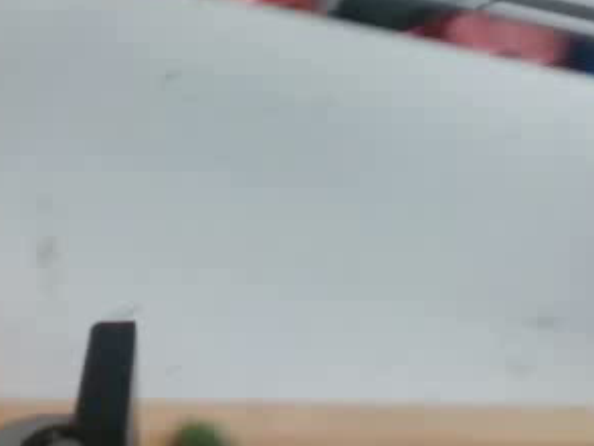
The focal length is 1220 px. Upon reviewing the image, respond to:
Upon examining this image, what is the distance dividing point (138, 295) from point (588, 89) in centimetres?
36.4

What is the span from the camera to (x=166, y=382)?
2.143 ft

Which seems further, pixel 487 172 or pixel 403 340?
pixel 487 172

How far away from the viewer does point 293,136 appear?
0.78 m

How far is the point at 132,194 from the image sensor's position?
72.8cm

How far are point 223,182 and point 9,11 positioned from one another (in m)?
0.20

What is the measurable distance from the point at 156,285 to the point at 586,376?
24.4 cm

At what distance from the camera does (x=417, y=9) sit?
3.230 ft

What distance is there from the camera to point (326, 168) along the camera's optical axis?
2.527 ft

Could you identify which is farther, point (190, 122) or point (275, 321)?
point (190, 122)

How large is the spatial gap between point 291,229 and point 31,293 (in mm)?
161

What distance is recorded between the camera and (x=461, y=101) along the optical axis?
83.0cm

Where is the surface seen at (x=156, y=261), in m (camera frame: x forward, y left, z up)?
(0.701, 0.081, -0.022)

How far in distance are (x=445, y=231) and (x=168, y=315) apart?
0.604ft

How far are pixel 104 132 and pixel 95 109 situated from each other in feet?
0.07

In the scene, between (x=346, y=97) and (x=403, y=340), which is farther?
(x=346, y=97)

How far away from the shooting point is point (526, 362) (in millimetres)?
704

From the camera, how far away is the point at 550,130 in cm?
82.7

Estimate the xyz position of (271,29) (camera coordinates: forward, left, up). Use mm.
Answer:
(844, 17, 135)

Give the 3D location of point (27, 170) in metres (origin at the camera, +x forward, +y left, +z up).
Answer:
(0.725, 0.162, 0.031)

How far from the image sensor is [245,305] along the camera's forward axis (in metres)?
0.69
